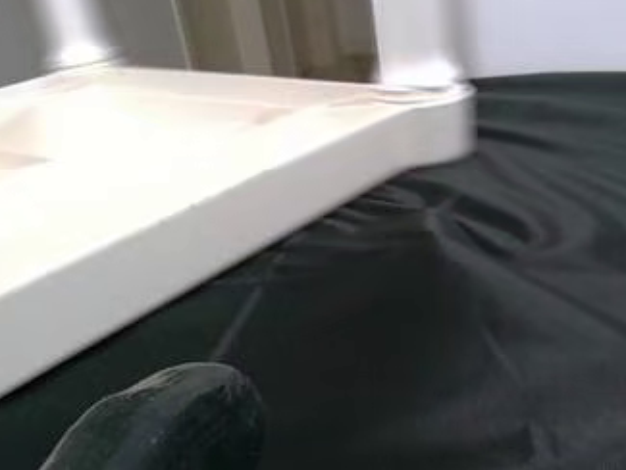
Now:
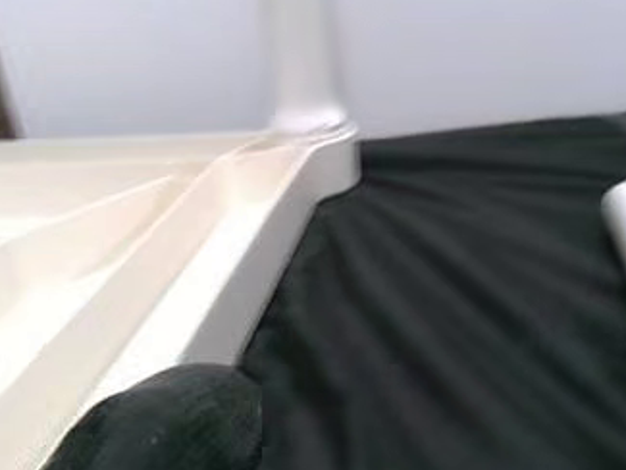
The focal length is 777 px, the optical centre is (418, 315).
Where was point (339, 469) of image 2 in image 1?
out of view
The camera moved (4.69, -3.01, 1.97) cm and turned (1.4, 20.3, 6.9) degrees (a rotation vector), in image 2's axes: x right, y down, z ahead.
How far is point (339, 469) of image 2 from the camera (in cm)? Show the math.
Match in image 1: out of view, so can't triangulate
Depth by eye ≈ 25.6 cm
